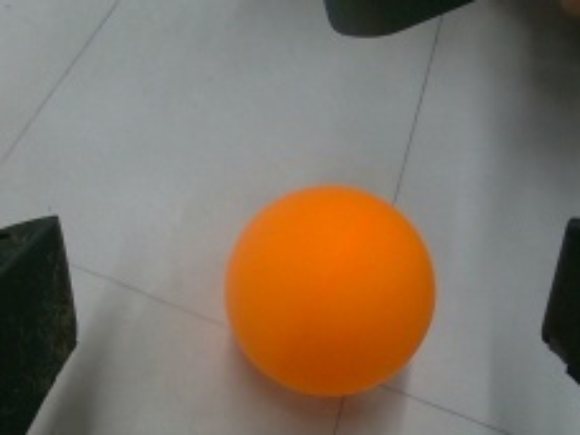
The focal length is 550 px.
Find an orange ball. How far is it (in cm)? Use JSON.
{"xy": [329, 273], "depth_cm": 9.1}
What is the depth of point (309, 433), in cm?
11.7
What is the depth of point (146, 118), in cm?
14.3
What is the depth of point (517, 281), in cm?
14.6
